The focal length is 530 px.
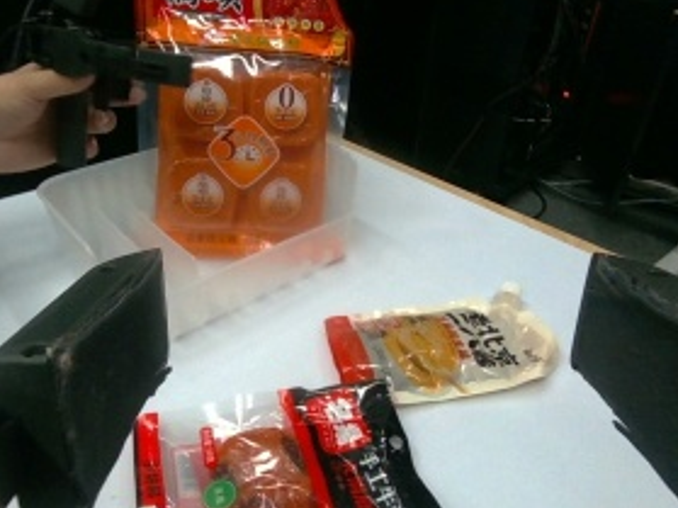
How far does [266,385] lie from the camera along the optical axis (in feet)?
1.177

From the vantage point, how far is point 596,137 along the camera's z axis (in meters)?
1.966

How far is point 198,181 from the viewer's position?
0.453m

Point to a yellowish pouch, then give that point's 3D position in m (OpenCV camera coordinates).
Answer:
(455, 343), at (0.082, 0.063, 0.375)

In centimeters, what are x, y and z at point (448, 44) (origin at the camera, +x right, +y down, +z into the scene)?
(32.5, -62.4, 159.2)

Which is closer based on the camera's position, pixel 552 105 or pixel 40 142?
pixel 40 142

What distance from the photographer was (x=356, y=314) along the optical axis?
41.4 centimetres

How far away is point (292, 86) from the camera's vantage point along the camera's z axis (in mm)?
451

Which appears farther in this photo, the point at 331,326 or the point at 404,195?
the point at 404,195

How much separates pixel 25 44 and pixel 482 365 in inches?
16.18

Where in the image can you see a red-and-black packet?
(290, 477)

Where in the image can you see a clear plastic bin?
[95,210]

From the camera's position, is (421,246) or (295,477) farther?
(421,246)

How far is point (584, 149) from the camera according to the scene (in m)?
2.074

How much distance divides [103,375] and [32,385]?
0.45 inches

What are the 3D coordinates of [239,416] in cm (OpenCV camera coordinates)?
(-6.1, 10.0, 32.0)

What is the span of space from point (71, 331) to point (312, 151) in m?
0.418

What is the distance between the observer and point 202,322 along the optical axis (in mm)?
399

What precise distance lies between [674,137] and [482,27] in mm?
829

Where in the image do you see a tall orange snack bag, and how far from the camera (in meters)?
(246, 113), 0.449 meters

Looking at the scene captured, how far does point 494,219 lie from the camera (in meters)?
0.562
